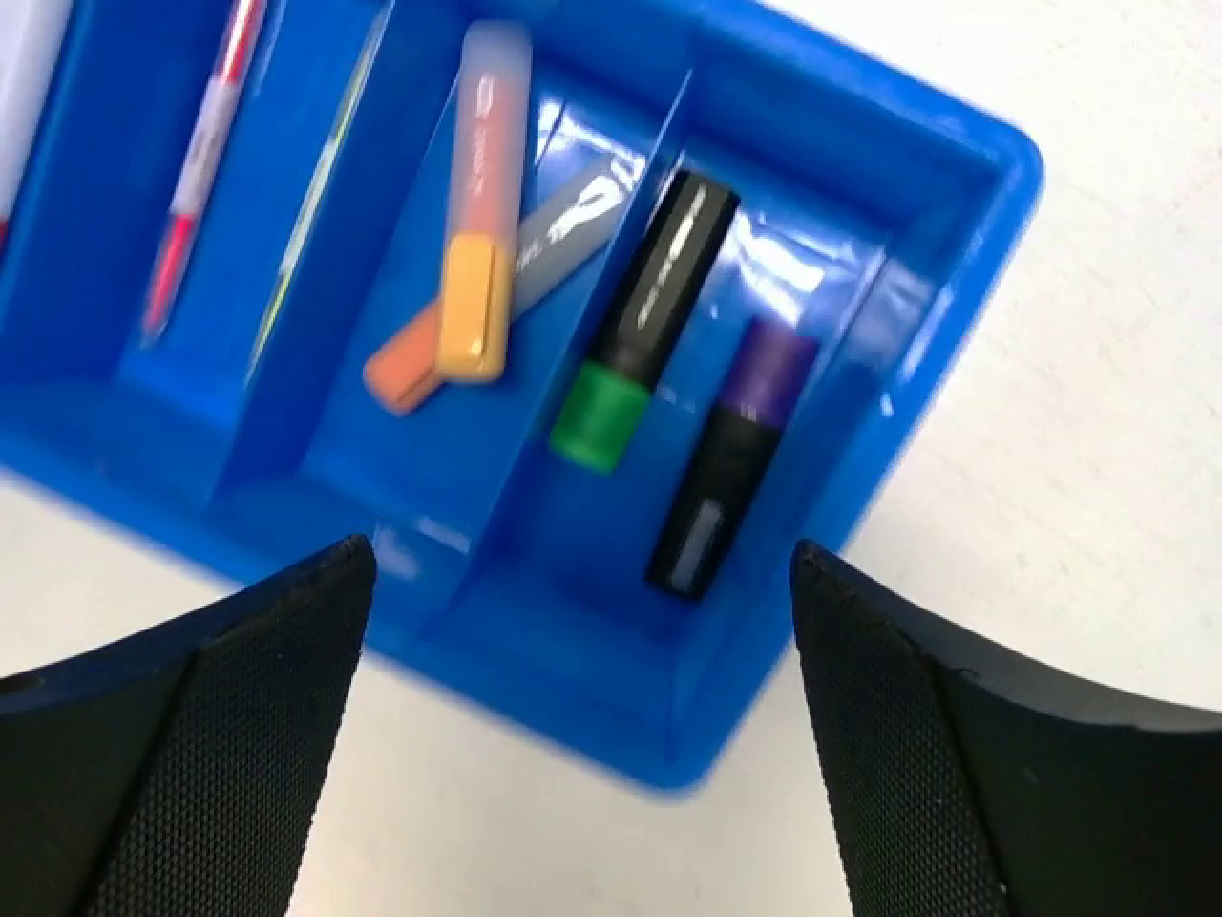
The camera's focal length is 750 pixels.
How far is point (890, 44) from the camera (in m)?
0.249
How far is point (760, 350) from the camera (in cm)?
25.2
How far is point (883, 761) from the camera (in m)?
0.098
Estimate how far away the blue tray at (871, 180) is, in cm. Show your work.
Physical size ≈ 26.6 cm
Edge pixels: (58, 72), (879, 483)
Size in the image = √((879 - 58)² + (483 - 72)²) = 918 px
Depth = focal length × physical size / size in the image = 750 × 26.6 / 918 = 21.7 cm
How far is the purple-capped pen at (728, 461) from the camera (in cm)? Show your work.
Physical size ≈ 10.0 cm
Edge pixels: (671, 590), (788, 329)
Size in the image = √((788 - 671)² + (590 - 329)²) = 286 px
Depth = focal length × physical size / size in the image = 750 × 10.0 / 286 = 26.2 cm
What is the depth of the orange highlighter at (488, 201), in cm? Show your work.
Physical size ≈ 2.2 cm
Edge pixels: (452, 198), (518, 204)
Size in the image = √((518 - 452)² + (204 - 198)²) = 66 px
Depth = focal length × physical size / size in the image = 750 × 2.2 / 66 = 25.0 cm
